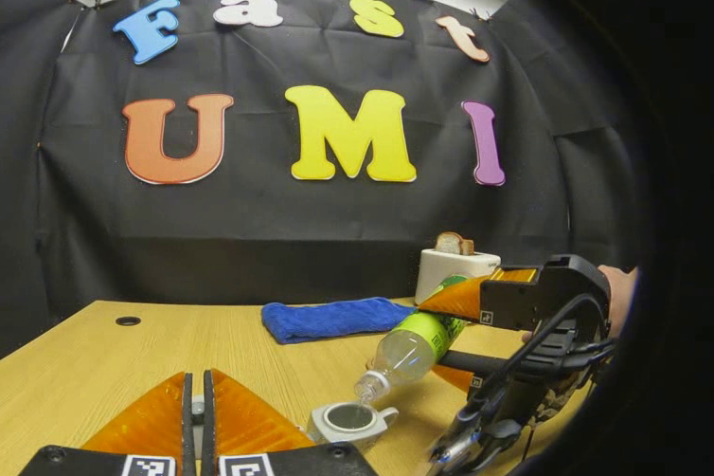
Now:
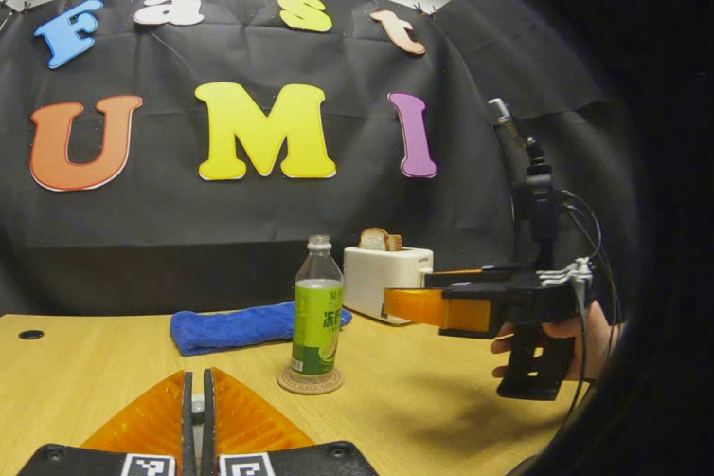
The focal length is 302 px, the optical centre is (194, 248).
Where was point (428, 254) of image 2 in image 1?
[496, 260]
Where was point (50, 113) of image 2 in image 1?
[142, 108]
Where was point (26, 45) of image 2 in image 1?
[107, 41]
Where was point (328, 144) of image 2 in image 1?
[409, 149]
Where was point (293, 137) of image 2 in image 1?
[377, 141]
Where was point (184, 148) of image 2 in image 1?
[276, 148]
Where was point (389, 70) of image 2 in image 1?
[460, 78]
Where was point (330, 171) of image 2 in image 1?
[411, 175]
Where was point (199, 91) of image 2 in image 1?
[288, 93]
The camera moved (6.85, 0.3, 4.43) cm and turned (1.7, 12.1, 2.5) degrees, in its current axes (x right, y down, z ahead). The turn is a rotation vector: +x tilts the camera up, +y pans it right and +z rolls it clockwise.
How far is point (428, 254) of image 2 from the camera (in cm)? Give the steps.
In image 1: (496, 260)
Lens distortion: too large to triangulate
Estimated depth ≈ 45.8 cm
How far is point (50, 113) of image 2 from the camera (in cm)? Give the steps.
In image 1: (142, 108)
Lens distortion: too large to triangulate
Estimated depth ≈ 69.6 cm
